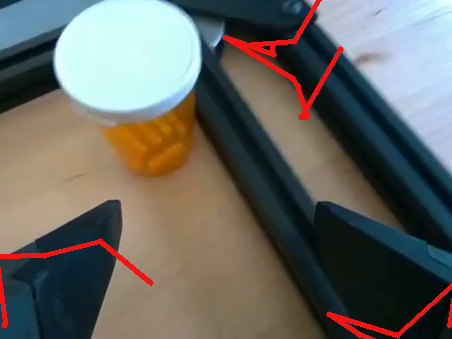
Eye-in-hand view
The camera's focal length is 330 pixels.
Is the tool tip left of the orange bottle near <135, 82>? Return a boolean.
false
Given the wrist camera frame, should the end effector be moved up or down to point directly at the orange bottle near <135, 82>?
Shift up, then it points at the orange bottle near <135, 82>.
